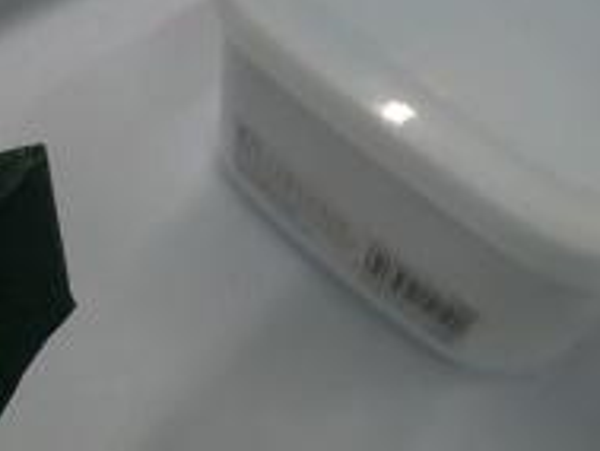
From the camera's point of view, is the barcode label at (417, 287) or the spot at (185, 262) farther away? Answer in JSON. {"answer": "spot at (185, 262)"}
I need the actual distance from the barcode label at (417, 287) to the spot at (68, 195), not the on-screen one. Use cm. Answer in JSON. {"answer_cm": 9.1}
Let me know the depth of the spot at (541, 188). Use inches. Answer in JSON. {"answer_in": 4.5}
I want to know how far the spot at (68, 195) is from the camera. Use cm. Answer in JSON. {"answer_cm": 17.6}
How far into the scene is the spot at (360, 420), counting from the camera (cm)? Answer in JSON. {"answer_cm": 15.6}
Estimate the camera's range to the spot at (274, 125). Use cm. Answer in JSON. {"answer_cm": 14.8}
